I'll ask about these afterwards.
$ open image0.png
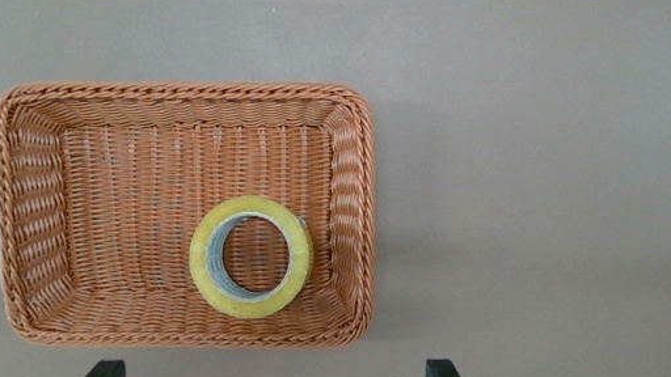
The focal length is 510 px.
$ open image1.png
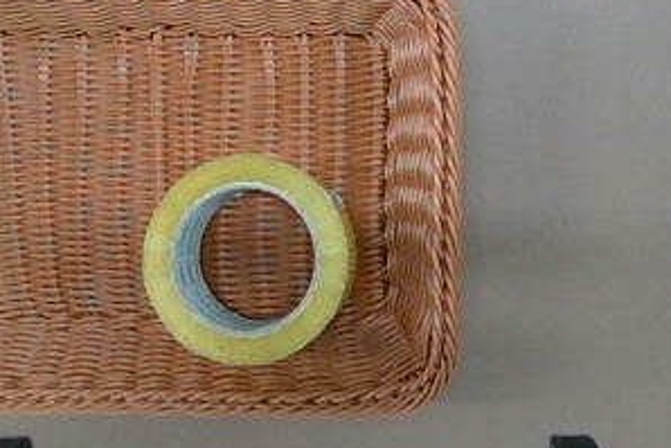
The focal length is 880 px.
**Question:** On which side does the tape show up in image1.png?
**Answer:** left

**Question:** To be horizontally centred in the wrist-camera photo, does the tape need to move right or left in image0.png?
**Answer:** right

